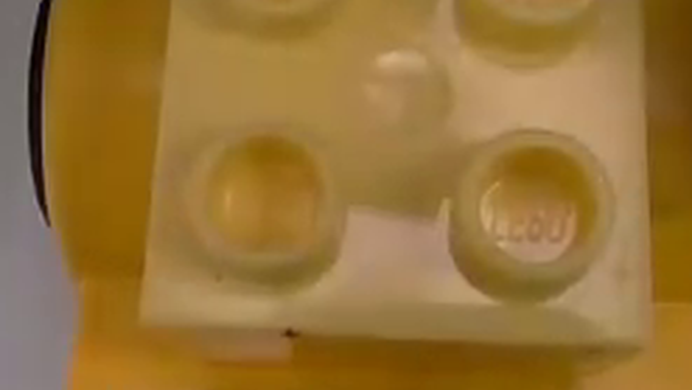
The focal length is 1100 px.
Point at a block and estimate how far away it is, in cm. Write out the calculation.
Position in the image: (402, 147)
Edges: (165, 61), (638, 76)
Size in the image = √((638 - 165)² + (76 - 61)²) = 473 px
Physical size ≈ 3.2 cm
Distance from the camera = focal length · physical size / size in the image = 1100 · 3.2 / 473 = 7.4 cm
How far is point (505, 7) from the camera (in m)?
0.072
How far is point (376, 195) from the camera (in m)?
0.072
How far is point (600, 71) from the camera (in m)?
0.074
